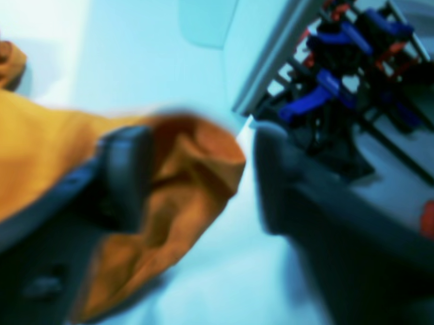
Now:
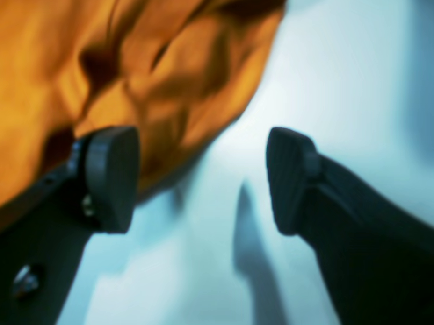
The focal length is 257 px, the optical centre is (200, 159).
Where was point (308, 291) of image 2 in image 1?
out of view
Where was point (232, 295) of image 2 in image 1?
out of view
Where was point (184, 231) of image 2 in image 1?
out of view
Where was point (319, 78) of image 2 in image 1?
[239, 229]
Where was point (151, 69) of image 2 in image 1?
hidden
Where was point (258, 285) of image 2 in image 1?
out of view
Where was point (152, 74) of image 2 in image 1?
hidden
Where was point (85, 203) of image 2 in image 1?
on the gripper
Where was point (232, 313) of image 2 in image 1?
out of view
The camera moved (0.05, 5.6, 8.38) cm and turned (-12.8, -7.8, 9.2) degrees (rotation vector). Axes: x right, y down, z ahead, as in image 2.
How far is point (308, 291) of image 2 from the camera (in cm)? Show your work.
Same point in image 1: out of view, so can't triangulate
Estimated depth ≈ 13.9 cm
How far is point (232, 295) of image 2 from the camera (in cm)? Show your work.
Same point in image 1: out of view, so can't triangulate
Estimated depth ≈ 13.7 cm
